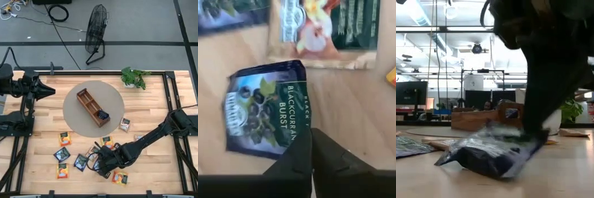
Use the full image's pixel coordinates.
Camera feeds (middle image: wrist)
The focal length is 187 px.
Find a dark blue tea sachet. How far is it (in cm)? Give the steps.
Location: (267, 112)
Endpoints: (261, 65), (270, 158)
Apparent size = √((270 − 261)² + (158 − 65)²) = 93 px
True size ≈ 6.8 cm
Depth = focal length × true size ÷ apparent size = 187 × 6.8 ÷ 93 = 13.7 cm
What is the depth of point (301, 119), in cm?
12.4
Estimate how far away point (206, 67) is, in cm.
15.4
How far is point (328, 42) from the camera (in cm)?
12.9
